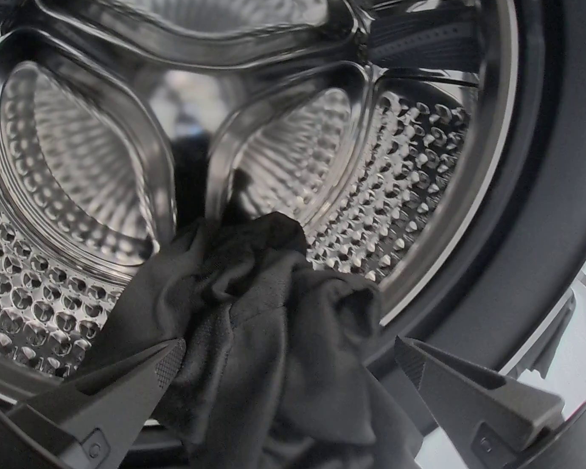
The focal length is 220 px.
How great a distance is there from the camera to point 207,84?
175 millimetres

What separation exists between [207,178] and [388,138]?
23.4cm

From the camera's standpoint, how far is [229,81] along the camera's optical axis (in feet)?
0.600

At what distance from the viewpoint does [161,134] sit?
0.178m

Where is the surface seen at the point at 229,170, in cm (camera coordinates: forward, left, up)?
(23.6, 7.1, 7.2)

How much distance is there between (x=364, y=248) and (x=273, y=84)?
223 mm

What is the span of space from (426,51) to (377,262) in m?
0.238

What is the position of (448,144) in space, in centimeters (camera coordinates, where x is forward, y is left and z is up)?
(20.0, -16.9, 9.6)

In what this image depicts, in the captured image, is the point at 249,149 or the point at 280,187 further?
the point at 280,187

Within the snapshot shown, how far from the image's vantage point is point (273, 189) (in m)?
0.312

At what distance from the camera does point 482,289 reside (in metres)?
0.105

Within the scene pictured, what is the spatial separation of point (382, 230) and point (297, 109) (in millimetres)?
184

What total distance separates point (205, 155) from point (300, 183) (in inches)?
6.55

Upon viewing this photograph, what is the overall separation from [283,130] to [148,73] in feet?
0.537

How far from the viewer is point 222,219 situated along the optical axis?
10.69 inches

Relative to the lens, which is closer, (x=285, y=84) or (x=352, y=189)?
(x=285, y=84)

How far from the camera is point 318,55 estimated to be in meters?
0.216

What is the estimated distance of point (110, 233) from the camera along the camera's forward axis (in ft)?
0.769

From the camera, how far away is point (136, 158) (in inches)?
7.26

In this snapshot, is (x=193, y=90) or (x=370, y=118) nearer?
(x=193, y=90)

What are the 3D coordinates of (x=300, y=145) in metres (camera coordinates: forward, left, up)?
(0.295, -0.011, 0.125)

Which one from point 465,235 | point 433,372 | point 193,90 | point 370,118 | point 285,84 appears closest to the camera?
point 433,372

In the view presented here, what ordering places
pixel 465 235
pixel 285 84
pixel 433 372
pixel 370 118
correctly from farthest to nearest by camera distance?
1. pixel 370 118
2. pixel 285 84
3. pixel 465 235
4. pixel 433 372
